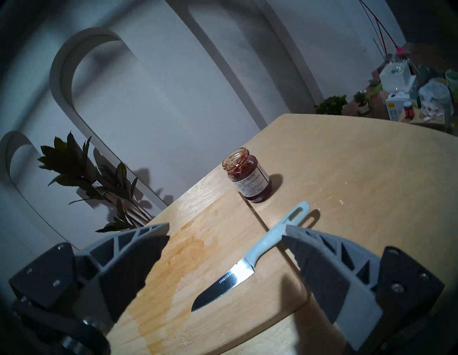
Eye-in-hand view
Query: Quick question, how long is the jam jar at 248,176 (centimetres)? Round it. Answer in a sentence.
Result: Tip to tip, the jam jar at 248,176 measures about 10 cm.
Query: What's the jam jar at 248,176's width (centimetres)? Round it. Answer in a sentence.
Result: For the jam jar at 248,176, the width is 5 cm.
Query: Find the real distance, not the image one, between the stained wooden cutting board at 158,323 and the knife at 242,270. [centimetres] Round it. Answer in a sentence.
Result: Measured in 3D, the distance from the stained wooden cutting board at 158,323 to the knife at 242,270 is 15 cm.
